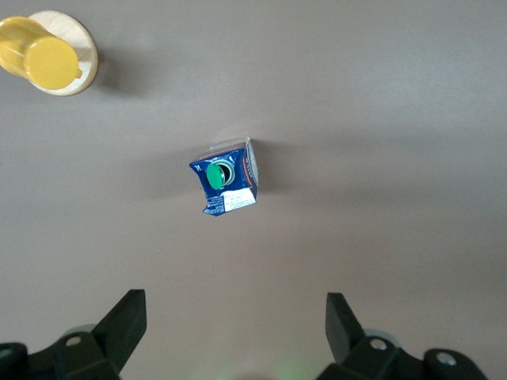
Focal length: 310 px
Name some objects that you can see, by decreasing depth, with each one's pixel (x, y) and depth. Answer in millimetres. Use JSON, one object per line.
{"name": "round wooden coaster", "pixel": [67, 28], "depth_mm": 498}
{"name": "blue carton", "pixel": [227, 172], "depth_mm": 375}
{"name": "yellow plastic cup", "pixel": [28, 51], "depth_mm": 364}

